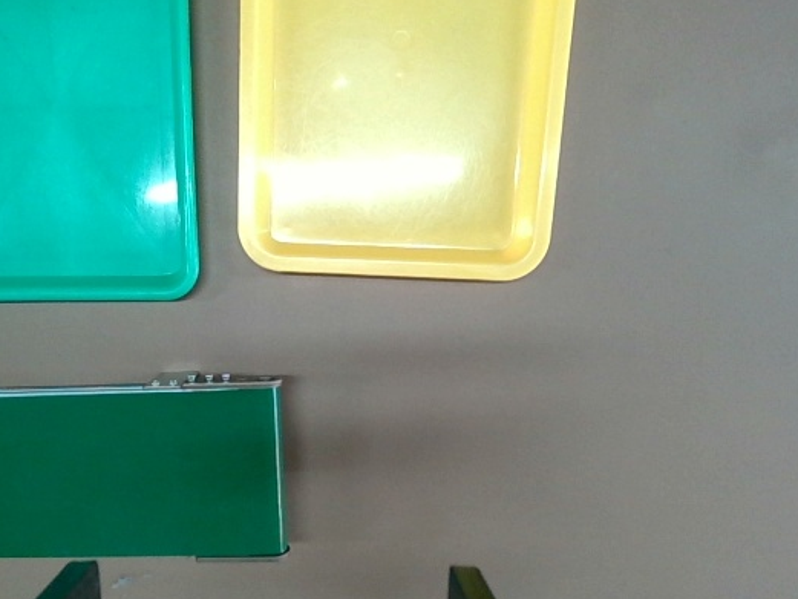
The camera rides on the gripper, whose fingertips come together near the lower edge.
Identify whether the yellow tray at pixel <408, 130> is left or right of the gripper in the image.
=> right
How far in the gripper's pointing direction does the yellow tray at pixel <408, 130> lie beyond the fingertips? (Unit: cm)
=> about 37.4 centimetres
